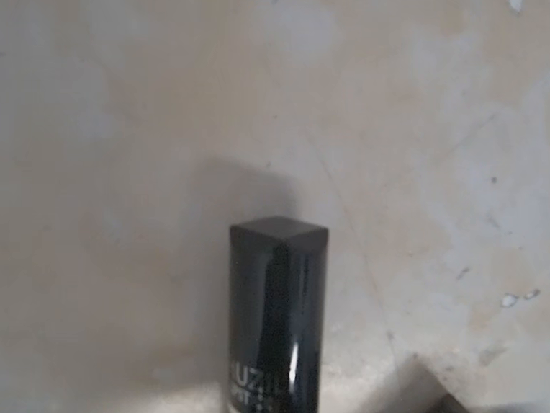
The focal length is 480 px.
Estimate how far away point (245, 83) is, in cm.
9.6
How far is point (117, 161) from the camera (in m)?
0.097
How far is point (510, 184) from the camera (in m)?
0.110
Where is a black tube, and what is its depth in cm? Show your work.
Position in the image: (276, 246)
Edge pixels: (228, 394), (318, 396)
Apparent size = sqrt((318 - 228)^2 + (396 - 394)^2) = 90 px
True size ≈ 1.8 cm
Distance from the camera = focal length * true size / apparent size = 480 * 1.8 / 90 = 9.6 cm
